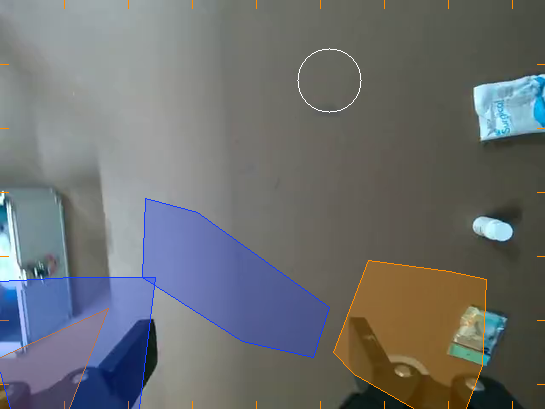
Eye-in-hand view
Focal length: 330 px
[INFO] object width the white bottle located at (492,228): 1.4 inches.
